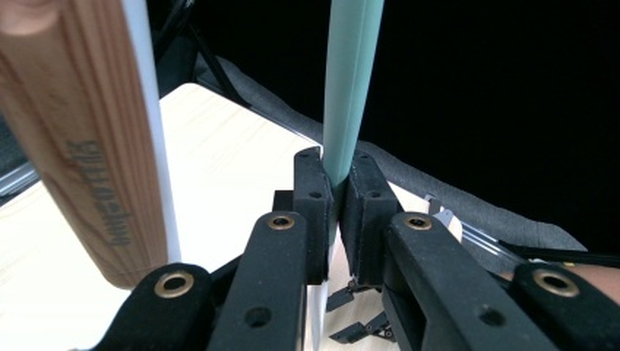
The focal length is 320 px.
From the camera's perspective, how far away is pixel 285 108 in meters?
1.48

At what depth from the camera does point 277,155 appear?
571 mm

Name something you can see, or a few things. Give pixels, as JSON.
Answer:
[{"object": "wooden handle", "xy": [79, 146]}, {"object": "teal handle", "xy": [351, 88]}]

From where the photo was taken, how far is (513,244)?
141.1 cm

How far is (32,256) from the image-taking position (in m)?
0.37

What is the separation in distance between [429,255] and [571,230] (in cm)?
176.9

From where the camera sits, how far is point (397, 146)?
54.66 inches

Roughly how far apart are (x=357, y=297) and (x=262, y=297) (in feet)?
1.38

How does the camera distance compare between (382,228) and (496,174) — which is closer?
(382,228)

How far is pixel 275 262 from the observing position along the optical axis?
6.3 centimetres

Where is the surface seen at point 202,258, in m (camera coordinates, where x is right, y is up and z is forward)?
(-0.141, -0.111, 0.421)

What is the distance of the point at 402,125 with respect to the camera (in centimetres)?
128.9

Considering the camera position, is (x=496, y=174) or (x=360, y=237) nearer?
(x=360, y=237)

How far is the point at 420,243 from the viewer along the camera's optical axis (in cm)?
6.8

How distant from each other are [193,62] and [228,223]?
2.894 feet

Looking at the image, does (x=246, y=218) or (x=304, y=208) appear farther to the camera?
(x=246, y=218)

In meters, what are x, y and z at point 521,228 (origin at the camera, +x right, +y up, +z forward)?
(0.992, -0.252, 1.464)

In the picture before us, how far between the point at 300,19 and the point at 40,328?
1.09 metres
